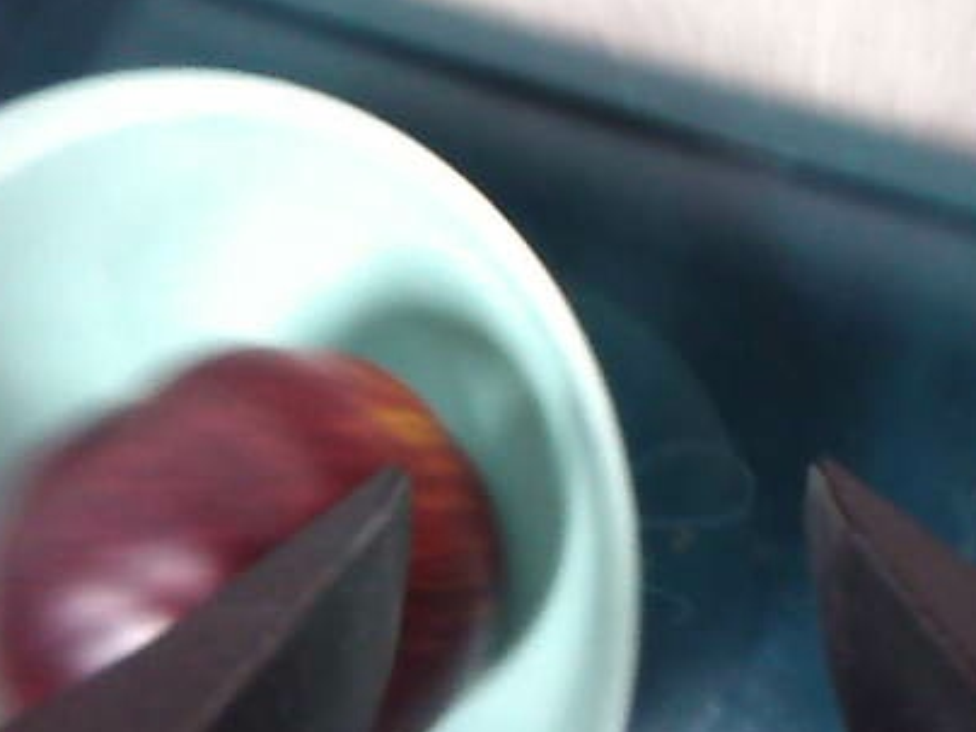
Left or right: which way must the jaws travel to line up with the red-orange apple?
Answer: Left
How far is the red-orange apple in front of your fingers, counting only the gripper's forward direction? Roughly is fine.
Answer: Roughly 9 mm
